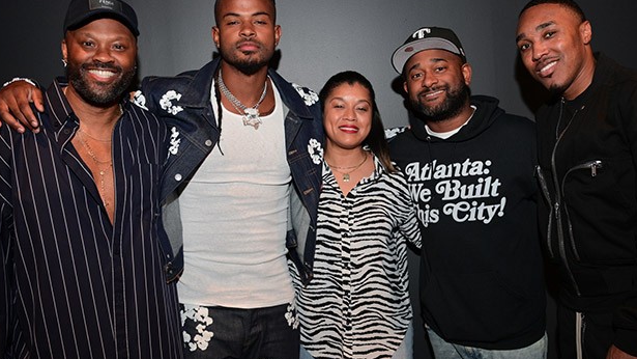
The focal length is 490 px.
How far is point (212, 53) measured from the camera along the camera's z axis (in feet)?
9.02

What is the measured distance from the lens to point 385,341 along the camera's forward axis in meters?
2.14

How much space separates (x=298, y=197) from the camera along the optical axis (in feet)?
7.56

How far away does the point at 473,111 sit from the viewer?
94.6 inches

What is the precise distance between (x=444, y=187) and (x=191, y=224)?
1156 mm

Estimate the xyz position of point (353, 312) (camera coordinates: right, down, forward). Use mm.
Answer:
(155, 583, 2135)

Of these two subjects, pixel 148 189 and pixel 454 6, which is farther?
pixel 454 6

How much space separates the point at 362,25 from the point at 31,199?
6.19 feet

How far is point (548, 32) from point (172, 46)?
1908 millimetres

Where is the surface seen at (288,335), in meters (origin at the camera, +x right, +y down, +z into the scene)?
(-0.13, 0.69, 2.17)

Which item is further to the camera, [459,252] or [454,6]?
[454,6]

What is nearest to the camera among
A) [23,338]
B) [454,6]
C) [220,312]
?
[23,338]

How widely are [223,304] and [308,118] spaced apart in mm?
922

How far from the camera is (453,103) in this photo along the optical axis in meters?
2.33

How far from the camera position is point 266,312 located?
6.97ft

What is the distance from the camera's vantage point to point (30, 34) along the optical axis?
269 centimetres

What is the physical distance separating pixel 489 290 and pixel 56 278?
1734 millimetres

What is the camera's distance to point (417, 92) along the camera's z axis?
94.6 inches

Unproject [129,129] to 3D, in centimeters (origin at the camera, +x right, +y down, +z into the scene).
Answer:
(-73, -20, 193)

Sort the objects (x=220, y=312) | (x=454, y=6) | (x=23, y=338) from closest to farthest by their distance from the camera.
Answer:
(x=23, y=338) < (x=220, y=312) < (x=454, y=6)

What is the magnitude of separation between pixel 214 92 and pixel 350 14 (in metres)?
1.00

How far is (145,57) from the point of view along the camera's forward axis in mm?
2731

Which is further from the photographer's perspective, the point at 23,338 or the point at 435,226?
the point at 435,226
